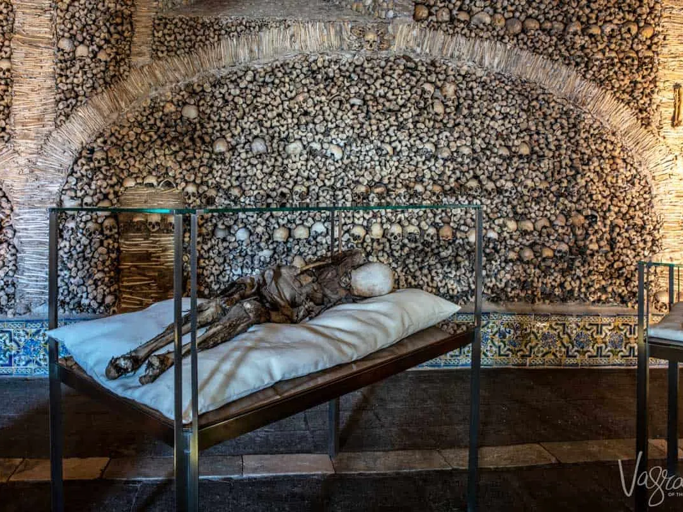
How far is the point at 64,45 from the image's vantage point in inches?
153

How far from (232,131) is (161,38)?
0.79m

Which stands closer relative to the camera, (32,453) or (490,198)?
(32,453)

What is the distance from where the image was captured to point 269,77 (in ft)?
13.5

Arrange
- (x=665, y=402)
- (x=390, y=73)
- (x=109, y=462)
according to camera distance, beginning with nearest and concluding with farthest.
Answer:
(x=109, y=462) → (x=665, y=402) → (x=390, y=73)

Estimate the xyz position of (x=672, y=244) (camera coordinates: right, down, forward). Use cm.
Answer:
(249, -9, 440)

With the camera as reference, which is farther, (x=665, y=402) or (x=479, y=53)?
(x=479, y=53)

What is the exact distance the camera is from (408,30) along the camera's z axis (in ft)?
13.9

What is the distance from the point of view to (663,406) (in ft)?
11.6

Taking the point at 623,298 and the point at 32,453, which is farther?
the point at 623,298

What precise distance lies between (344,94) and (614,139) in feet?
6.77

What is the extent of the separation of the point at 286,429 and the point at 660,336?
74.6 inches

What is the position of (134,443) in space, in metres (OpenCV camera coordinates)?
(-1.02, 0.92, 2.86)

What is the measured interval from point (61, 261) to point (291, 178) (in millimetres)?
1656

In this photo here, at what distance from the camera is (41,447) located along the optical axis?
111 inches

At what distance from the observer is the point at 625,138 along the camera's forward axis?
4386 millimetres

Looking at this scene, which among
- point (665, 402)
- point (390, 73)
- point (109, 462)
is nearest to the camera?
point (109, 462)

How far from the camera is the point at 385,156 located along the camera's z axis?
4238 millimetres

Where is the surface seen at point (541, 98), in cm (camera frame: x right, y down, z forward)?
(149, -117, 435)

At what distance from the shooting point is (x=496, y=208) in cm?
430

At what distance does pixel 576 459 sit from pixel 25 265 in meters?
3.55

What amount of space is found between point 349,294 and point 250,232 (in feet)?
6.16

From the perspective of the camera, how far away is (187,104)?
4.06 meters
